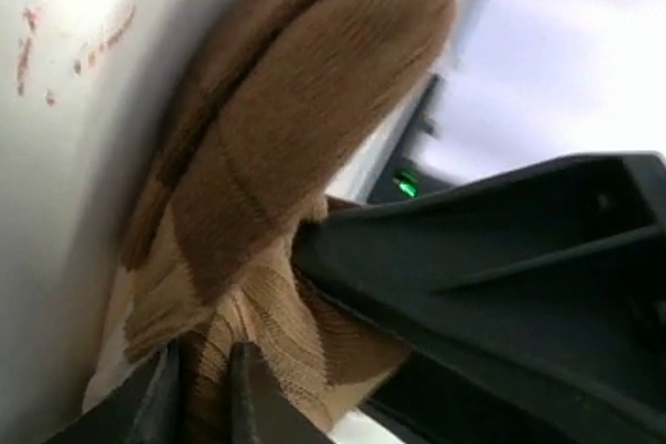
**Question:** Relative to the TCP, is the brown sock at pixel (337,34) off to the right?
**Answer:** Yes.

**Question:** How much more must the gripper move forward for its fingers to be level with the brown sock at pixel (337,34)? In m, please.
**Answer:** 0.011

